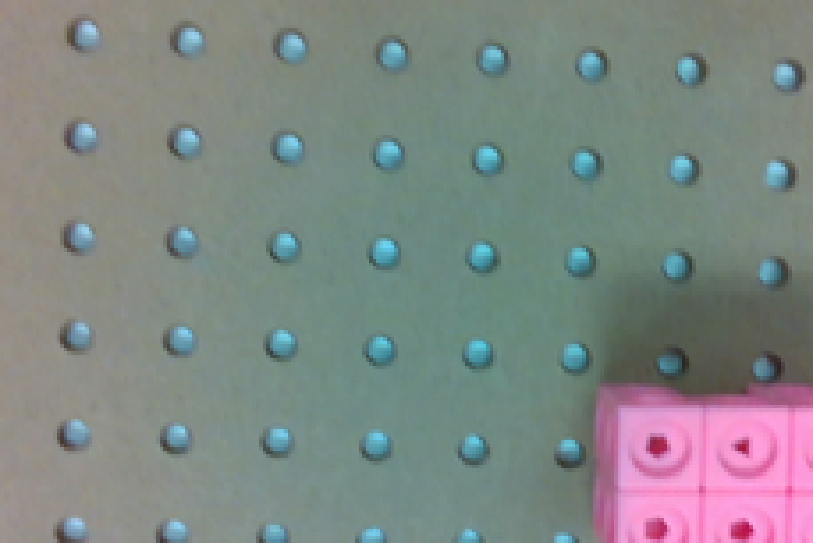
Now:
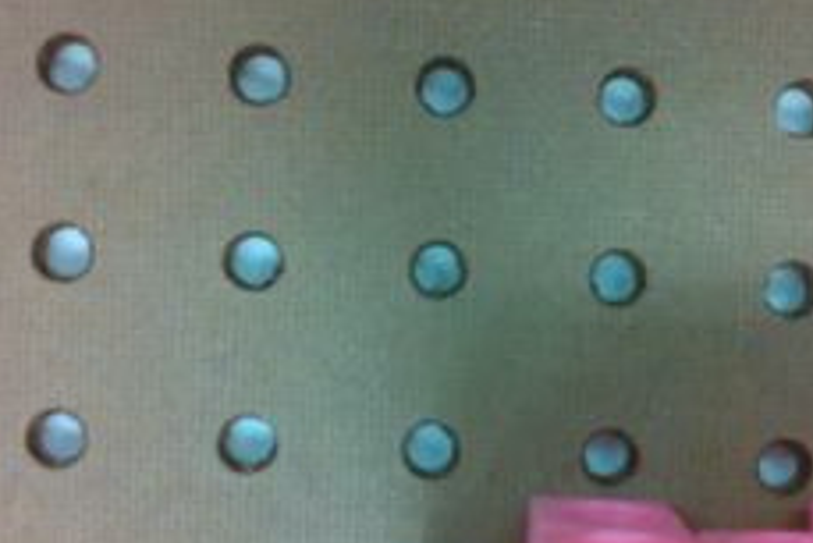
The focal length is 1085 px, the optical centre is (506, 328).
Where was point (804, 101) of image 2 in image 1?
[686, 163]
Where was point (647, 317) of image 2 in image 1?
[597, 282]
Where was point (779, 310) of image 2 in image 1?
[672, 278]
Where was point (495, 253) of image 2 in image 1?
[514, 247]
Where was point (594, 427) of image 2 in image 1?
[568, 342]
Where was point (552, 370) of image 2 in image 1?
[545, 311]
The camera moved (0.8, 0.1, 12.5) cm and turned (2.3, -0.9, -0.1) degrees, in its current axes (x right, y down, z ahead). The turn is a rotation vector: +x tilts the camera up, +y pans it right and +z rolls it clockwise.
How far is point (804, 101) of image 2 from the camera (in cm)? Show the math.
In image 1: (686, 163)
Lens distortion: small
With the camera's turn undone = (686, 163) rotated by (-2.3, 0.9, 0.1) degrees = (703, 207)
Shift in y = 207 − 101 = 106 px
Pixels from centre = 207 − 328 = -121 px
Depth = (focal length × move down − pixels from centre × move ahead) / shift = (1085 × 0.1 − (-121) × 12.5) / 106 = (108.5 − (-1512.5)) / 106 = 1621 / 106 = 15.3 cm
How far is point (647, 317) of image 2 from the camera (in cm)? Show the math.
In image 1: (597, 282)
Lens distortion: small
With the camera's turn undone = (597, 282) rotated by (-2.3, 0.9, 0.1) degrees = (614, 326)
Shift in x = 614 − 647 = -33 px
Pixels from centre = 614 − 506 = 108 px
Depth = (focal length × move right − pixels from centre × move ahead) / shift = (1085 × 0.8 − 108 × 12.5) / (-33) = (868 − 1350) / (-33) = -482 / (-33) = 14.6 cm
